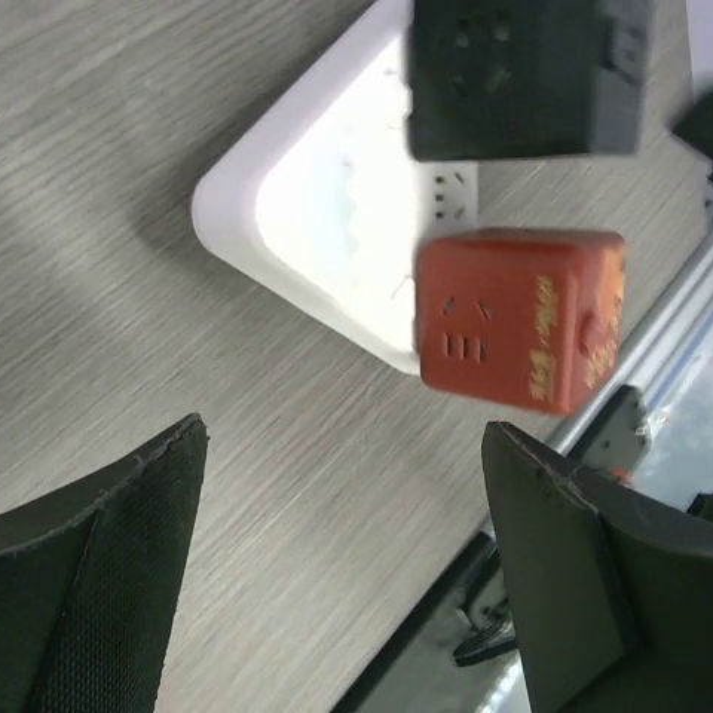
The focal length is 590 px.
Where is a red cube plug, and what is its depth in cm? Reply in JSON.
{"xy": [525, 318], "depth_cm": 18.4}
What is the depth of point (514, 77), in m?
0.17
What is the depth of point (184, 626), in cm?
22.6
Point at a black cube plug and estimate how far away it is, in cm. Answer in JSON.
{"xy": [525, 76], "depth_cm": 16.5}
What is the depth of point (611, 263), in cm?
19.2
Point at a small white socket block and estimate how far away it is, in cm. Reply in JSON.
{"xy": [333, 223], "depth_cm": 17.5}
